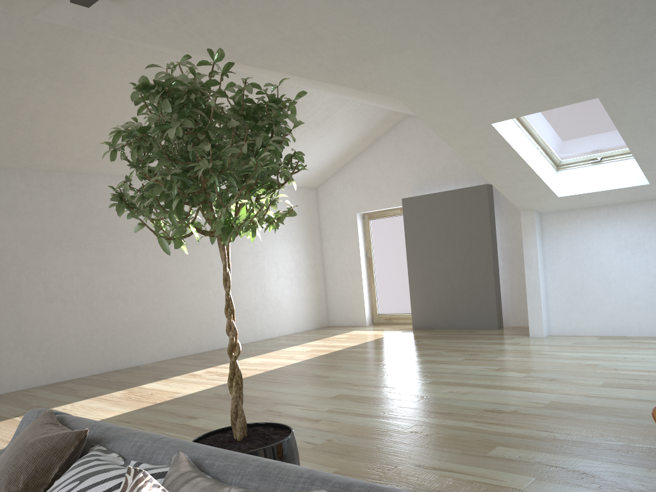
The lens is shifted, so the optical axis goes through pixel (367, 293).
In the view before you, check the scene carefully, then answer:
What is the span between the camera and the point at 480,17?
434cm

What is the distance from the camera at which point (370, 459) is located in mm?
3485

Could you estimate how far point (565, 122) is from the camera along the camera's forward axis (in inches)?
244

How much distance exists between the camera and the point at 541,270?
7.63m

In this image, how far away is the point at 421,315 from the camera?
31.7ft

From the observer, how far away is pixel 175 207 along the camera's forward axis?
2101 mm

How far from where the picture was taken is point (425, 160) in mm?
9707

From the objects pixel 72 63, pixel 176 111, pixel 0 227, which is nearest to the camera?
pixel 176 111

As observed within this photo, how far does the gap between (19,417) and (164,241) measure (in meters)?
4.56

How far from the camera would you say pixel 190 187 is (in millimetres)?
1981

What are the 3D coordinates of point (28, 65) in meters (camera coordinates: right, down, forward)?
(-3.39, -2.27, 5.68)

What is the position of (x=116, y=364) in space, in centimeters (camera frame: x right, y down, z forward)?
(-356, 102, 807)

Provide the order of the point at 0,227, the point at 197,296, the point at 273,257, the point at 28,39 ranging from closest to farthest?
1. the point at 28,39
2. the point at 0,227
3. the point at 197,296
4. the point at 273,257

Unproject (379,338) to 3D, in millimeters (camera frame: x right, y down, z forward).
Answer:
(192, 714, 8946)

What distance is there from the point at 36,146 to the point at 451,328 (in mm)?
6375

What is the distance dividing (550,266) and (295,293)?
196 inches

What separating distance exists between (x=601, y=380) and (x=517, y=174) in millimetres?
2780

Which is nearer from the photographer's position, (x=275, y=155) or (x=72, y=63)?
(x=275, y=155)

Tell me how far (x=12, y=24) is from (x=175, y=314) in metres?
4.60

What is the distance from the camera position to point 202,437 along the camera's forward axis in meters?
2.35

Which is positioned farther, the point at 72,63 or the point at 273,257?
the point at 273,257

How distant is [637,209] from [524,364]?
2.60 metres

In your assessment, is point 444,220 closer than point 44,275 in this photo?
No
